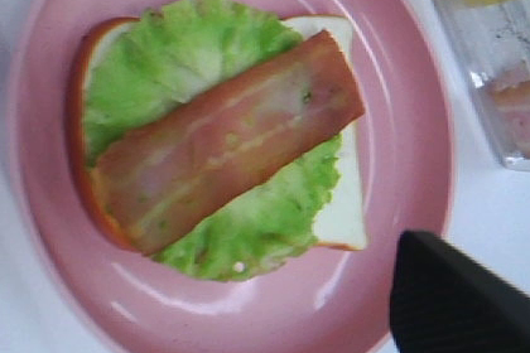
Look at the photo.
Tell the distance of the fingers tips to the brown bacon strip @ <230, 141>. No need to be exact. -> 13 centimetres
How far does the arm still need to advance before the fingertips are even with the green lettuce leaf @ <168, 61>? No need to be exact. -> 14 centimetres
